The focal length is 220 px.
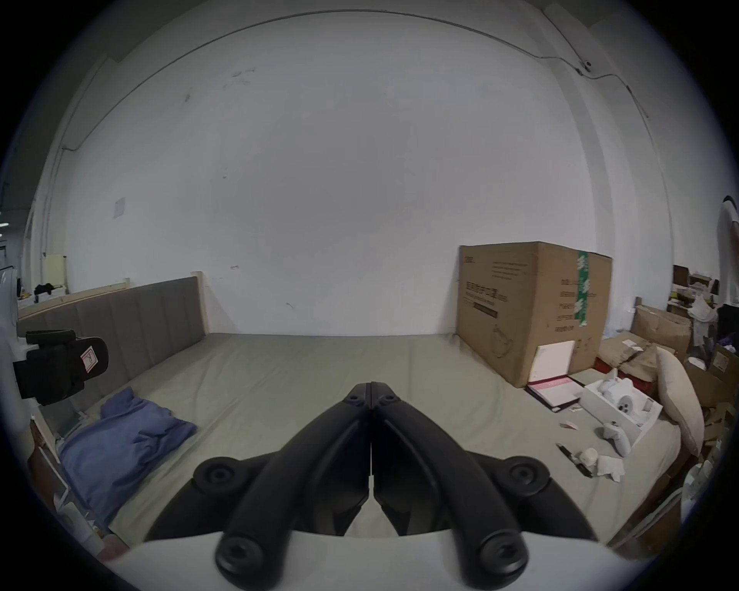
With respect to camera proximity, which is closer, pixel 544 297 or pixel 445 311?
pixel 544 297

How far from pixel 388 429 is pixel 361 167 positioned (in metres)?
1.199

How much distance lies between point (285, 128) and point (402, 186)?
76.0 centimetres

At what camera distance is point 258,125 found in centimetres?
93.3

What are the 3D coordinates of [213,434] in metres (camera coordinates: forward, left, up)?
(0.385, 0.395, -0.351)

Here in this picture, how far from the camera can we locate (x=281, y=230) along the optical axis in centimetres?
106.8

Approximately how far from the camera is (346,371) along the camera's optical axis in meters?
0.782

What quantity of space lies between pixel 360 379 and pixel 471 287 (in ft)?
2.284

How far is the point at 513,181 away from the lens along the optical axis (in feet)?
3.420

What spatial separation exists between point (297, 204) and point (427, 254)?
739 millimetres

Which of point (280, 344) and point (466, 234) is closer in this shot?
point (280, 344)

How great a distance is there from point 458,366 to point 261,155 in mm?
1458

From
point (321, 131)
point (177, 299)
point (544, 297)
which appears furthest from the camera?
point (321, 131)

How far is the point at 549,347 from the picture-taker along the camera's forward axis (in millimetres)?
579

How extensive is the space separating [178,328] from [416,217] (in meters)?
1.385

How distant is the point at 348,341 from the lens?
3.500 feet

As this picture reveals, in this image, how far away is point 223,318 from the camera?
113.0cm

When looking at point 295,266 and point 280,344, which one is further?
point 295,266

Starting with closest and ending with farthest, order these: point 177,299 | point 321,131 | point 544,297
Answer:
point 544,297 < point 177,299 < point 321,131

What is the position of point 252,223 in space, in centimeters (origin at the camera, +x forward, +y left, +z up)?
(104.9, 64.4, 39.9)

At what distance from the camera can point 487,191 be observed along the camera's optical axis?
106.1cm

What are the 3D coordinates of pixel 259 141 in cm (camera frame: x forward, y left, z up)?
(95.6, 63.6, 89.9)

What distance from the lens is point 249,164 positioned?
982 millimetres
